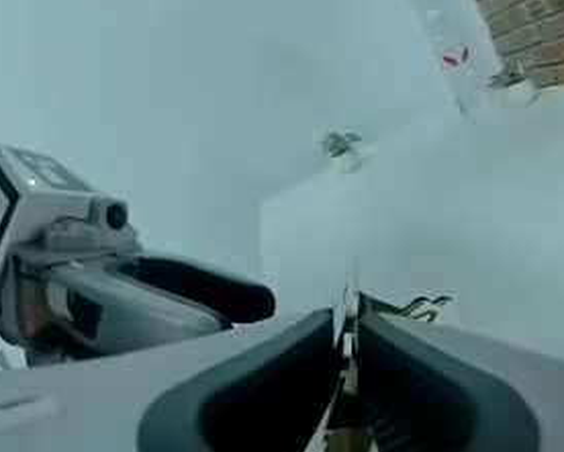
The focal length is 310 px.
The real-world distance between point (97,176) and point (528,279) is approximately 38.1 in.
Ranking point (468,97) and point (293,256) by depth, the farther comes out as point (468,97).
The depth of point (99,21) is 28.4 in.
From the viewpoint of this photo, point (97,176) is 32.8 in away.
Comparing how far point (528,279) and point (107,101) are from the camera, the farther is point (107,101).
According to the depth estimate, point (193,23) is 28.9 in from the camera.
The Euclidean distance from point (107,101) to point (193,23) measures 12.5 in.
